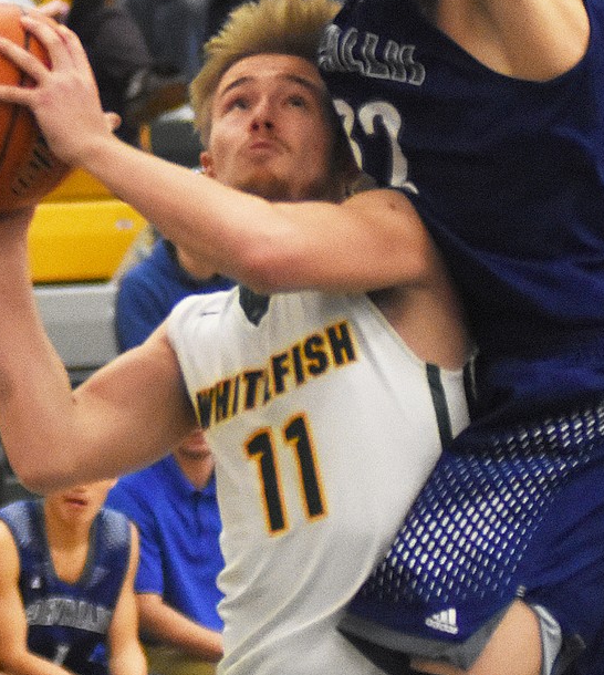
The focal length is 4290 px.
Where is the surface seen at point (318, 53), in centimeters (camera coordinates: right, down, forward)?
(2, -31, 475)

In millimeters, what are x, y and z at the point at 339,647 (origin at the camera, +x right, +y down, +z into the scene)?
(39, 323, 4479)

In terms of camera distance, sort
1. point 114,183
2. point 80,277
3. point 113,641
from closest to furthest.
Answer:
point 114,183
point 113,641
point 80,277

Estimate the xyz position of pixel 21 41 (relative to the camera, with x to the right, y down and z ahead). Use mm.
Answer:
(-282, -298, 4313)

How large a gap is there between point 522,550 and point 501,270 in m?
0.29

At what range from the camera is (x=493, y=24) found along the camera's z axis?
4.34m

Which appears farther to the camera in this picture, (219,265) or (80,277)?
(80,277)

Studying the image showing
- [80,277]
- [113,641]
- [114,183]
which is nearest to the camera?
[114,183]

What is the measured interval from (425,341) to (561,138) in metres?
0.30

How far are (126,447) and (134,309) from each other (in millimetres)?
6465

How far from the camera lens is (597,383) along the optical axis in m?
4.42

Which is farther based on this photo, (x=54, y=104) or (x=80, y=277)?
(x=80, y=277)

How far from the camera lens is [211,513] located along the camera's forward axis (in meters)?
10.4

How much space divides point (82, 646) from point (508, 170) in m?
5.67

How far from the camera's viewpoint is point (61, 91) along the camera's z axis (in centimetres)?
426

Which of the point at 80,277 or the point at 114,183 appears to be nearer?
the point at 114,183

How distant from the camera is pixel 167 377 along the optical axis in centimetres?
482

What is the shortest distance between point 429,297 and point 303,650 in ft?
1.29

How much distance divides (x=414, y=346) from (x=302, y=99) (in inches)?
13.8

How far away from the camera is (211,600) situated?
34.3 feet

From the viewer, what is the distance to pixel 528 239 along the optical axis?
14.4 ft

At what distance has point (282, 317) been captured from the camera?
463 centimetres

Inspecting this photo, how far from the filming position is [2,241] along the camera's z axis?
4.47 metres
